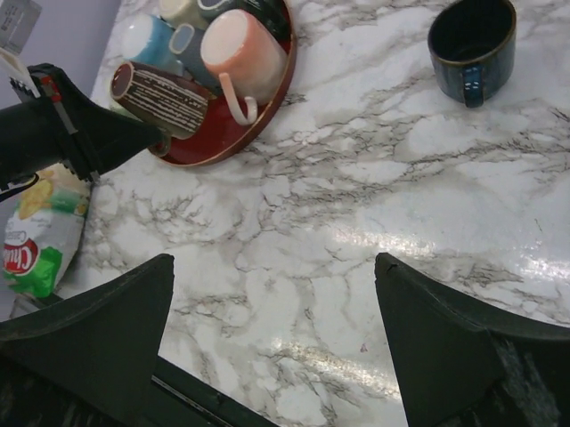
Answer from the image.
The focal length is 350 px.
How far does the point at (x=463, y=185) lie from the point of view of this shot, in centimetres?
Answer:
Around 33 centimetres.
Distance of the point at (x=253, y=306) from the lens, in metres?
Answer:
The camera is 0.42 metres from the point at (x=253, y=306).
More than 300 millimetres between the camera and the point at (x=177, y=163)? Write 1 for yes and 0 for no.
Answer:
1
